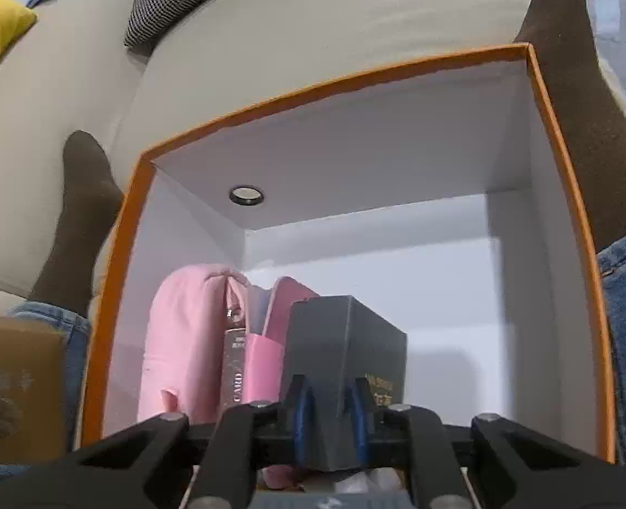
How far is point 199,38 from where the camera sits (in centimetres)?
57.6

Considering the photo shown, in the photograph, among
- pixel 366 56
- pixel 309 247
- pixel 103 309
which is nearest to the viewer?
pixel 103 309

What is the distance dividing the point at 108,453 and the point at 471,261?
0.708ft

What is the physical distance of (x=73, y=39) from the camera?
626mm

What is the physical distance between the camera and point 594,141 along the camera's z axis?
19.9 centimetres

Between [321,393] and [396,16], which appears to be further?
[396,16]

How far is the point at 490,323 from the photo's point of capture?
0.696ft

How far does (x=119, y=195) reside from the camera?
48.9cm

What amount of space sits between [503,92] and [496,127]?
2.6 cm

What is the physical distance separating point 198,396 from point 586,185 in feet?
0.764

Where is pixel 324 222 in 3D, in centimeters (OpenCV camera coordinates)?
(0.8, -2.3, 29.5)

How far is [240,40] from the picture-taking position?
0.495 m

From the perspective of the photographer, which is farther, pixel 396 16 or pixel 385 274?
pixel 396 16

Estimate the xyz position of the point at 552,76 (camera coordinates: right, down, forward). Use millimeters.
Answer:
(167, -131, 239)

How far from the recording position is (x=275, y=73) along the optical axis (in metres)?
0.417

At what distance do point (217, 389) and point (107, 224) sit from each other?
1.214ft

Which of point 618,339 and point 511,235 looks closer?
point 618,339

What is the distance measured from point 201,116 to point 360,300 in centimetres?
31.9

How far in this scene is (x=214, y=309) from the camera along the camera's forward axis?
0.202m

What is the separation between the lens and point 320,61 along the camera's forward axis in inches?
15.31

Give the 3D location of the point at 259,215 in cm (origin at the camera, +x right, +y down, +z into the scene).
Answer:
(-3.9, -2.9, 30.2)

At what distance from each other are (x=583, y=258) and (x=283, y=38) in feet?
1.439

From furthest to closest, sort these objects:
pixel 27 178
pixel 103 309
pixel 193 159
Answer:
pixel 27 178 > pixel 193 159 > pixel 103 309
